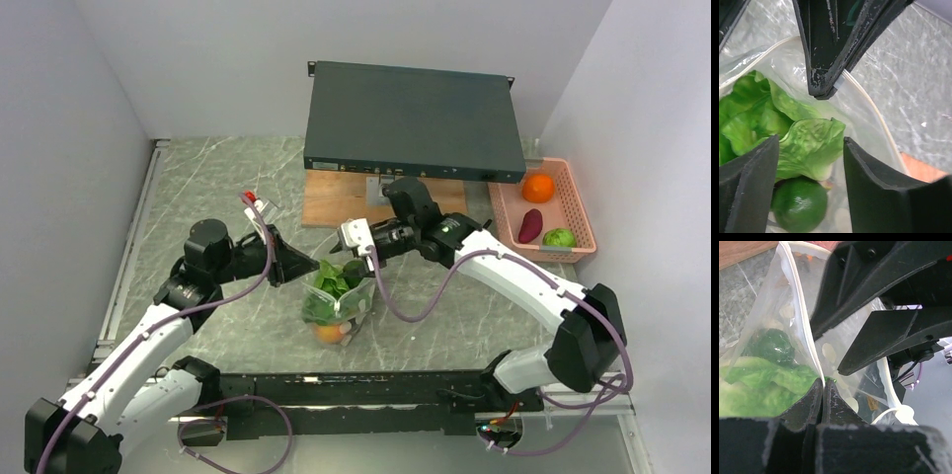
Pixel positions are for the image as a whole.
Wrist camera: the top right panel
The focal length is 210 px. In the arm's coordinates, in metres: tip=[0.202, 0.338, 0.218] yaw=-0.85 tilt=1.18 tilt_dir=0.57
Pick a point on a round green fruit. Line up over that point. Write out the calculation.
Round green fruit: at (798, 206)
Spot straight below the gripper: (795, 149)
Error right in the picture ≈ 0.016 m
Error up in the picture ≈ -0.054 m
Picture right, in the arm's axes = (cos(yaw), sin(yaw)) = (cos(-0.85), sin(-0.85)) = (0.660, -0.751)
Picture up, in the arm's axes = (-sin(yaw), cos(yaw)) = (0.751, 0.660)
Move = error right · picture right + error up · picture up = 0.016 · (0.660, -0.751) + (-0.054) · (0.751, 0.660) = (-0.030, -0.048) m
Goal = tip + move = (0.202, 0.338) + (-0.030, -0.048) = (0.172, 0.290) m
Length of the move = √((-0.030)² + (-0.048)²) = 0.057 m
Lined up before the move (within 0.02 m)? 0.057 ≥ 0.02, so no
